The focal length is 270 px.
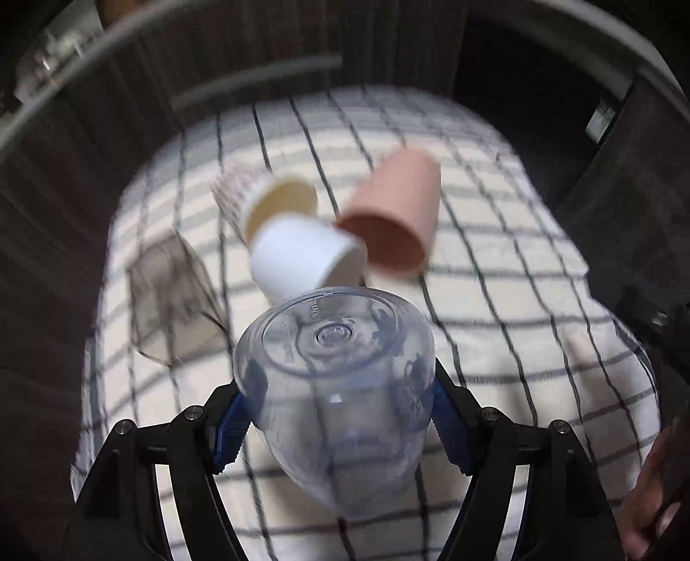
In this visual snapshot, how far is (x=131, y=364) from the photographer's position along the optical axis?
193 millimetres

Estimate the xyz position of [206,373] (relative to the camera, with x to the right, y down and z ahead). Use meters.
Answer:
(-0.112, 0.066, 0.191)

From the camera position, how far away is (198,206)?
0.886ft

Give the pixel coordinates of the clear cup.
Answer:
(337, 380)

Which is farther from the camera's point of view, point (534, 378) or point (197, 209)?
point (197, 209)

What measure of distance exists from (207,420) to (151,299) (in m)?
0.14

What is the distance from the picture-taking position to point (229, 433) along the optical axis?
0.07 m

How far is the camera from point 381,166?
197 mm

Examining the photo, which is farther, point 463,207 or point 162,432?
point 463,207

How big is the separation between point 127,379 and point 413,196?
0.30 metres

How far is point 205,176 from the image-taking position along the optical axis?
294 millimetres

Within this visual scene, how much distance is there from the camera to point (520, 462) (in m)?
0.06

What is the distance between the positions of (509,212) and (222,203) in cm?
30.0

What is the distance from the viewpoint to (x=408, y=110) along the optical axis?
335 millimetres

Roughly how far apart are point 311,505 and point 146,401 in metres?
0.17

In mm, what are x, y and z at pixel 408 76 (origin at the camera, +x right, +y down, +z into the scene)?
(227, -753, 674)

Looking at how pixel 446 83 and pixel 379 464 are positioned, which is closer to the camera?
pixel 379 464

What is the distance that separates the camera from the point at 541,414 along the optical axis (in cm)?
16.1
